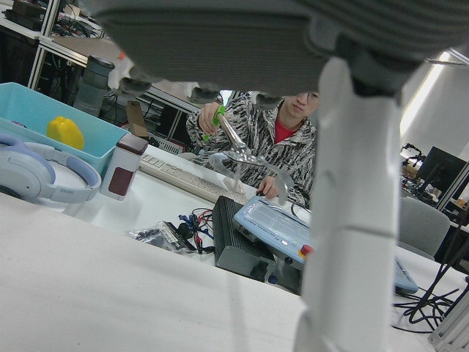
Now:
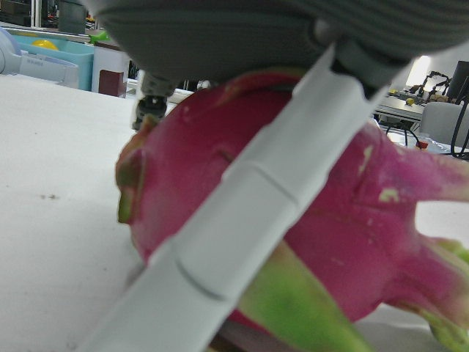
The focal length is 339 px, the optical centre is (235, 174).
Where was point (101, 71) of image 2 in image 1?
[116, 168]
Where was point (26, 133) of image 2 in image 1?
[69, 342]
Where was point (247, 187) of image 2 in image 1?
out of view
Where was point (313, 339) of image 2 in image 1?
out of view
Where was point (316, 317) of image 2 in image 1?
out of view
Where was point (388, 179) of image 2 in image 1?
out of view
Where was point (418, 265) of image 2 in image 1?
out of view
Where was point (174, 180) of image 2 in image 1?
out of view
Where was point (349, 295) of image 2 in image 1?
out of view
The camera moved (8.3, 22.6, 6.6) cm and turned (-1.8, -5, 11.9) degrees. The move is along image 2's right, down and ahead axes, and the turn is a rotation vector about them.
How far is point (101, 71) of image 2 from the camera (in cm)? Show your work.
Match in image 1: (116, 168)
Lens distortion: small
Corrected for the turn = (116, 168) rotated by (1.8, 5, -11.9) degrees = (148, 179)
Shift in y = 179 − 71 = 108 px
Pixels from centre = 179 − 174 = 5 px
Depth = (focal length × move down − pixels from centre × move ahead) ÷ shift = (339 × 22.6 − 5 × 6.6) ÷ 108 = (7661.4 − 33) ÷ 108 = 7628.4 ÷ 108 = 70.6 cm
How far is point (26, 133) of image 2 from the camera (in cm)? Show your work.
Match in image 1: (69, 342)
Lens distortion: small
Corrected for the turn = (69, 342) rotated by (1.8, 5, -11.9) degrees = (141, 350)
Shift in y = 350 − 133 = 217 px
Pixels from centre = 350 − 174 = 176 px
Depth = (focal length × move down − pixels from centre × move ahead) ÷ shift = (339 × 22.6 − 176 × 6.6) ÷ 217 = (7661.4 − 1161.6) ÷ 217 = 6499.8 ÷ 217 = 30.0 cm
